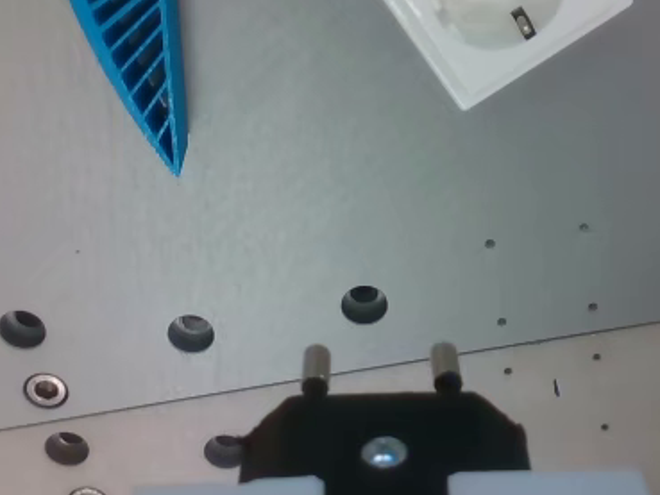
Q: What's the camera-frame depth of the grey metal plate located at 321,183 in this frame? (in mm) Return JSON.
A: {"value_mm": 398}
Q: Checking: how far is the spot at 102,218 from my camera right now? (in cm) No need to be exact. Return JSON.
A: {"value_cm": 41}
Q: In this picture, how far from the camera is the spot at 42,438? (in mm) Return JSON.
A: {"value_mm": 456}
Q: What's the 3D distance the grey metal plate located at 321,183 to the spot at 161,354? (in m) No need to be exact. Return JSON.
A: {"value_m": 0.10}
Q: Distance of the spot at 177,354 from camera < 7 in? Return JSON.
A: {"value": false}
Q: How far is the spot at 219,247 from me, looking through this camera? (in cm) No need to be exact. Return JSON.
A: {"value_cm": 41}
